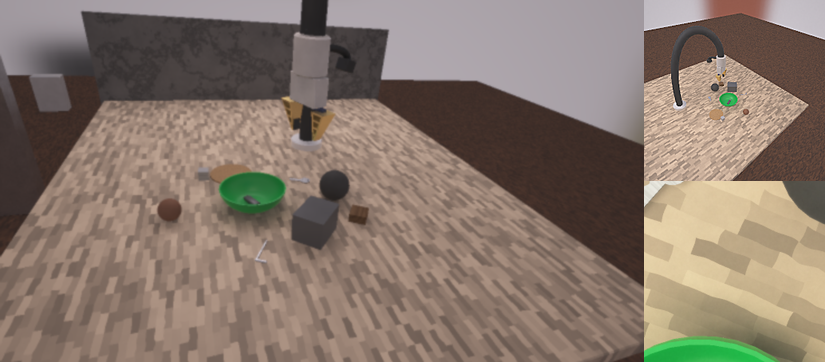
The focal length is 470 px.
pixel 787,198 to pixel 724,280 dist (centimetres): 6.1
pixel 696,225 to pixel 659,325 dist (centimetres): 6.7
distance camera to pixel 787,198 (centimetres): 26.7
